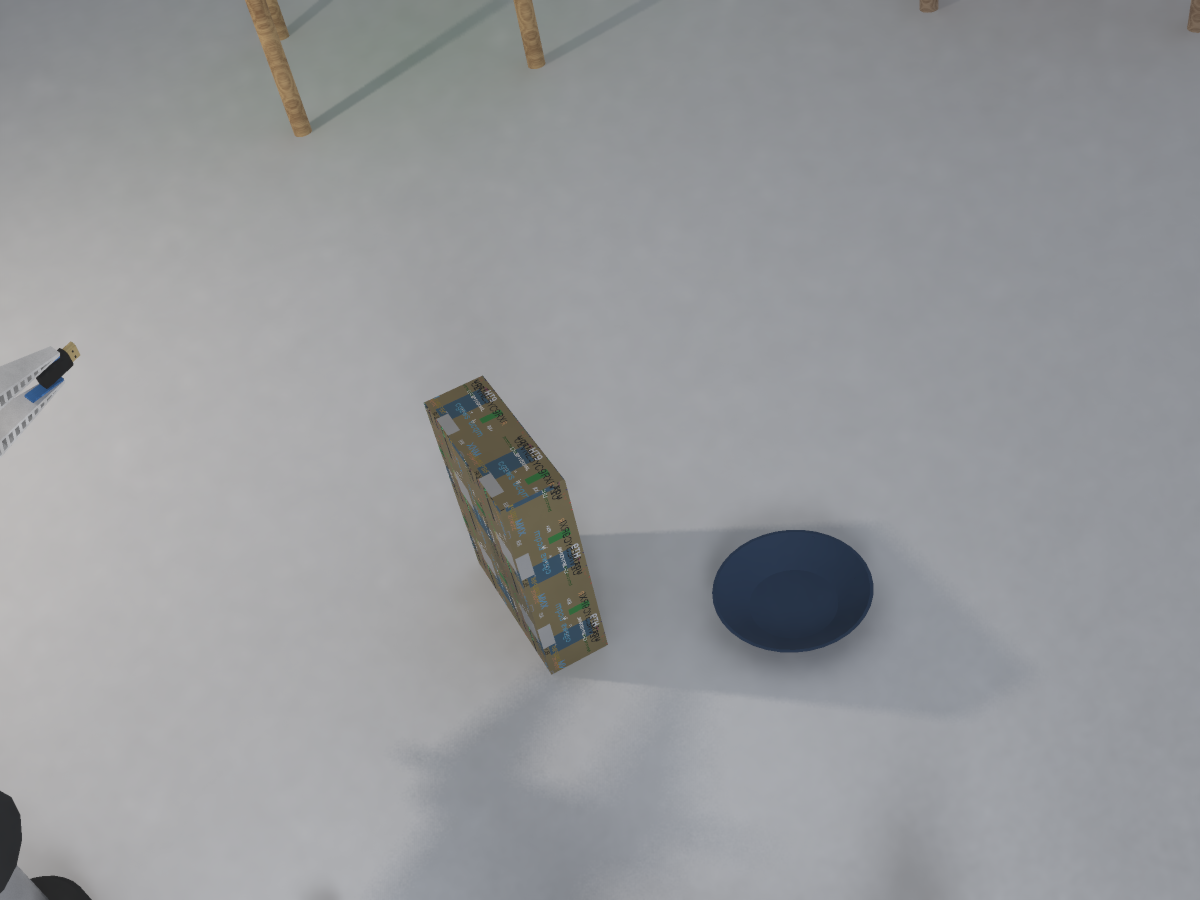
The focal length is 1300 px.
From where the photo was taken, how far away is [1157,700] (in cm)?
104.0

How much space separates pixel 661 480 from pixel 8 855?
0.674 metres

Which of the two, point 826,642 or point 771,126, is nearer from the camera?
point 826,642

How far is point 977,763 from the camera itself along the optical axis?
3.366ft

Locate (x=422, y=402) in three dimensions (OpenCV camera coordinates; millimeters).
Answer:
(-202, -54, 1475)

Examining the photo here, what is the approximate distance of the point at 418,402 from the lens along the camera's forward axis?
147.6cm

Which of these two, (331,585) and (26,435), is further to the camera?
(26,435)

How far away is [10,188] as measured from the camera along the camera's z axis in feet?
6.685

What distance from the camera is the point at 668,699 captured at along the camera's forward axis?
112.0 centimetres

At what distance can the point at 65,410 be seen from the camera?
158.0 centimetres

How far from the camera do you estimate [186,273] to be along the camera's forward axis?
1.764m

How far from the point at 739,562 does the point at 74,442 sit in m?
0.828

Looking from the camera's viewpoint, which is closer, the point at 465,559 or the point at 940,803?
the point at 940,803

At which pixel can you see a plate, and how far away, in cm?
(792, 591), 117.9 cm

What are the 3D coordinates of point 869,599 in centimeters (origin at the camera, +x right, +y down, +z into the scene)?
(23.5, 13.1, 113.2)

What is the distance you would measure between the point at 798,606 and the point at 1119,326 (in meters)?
0.504

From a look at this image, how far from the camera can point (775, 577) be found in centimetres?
119.4

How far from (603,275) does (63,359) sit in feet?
2.334
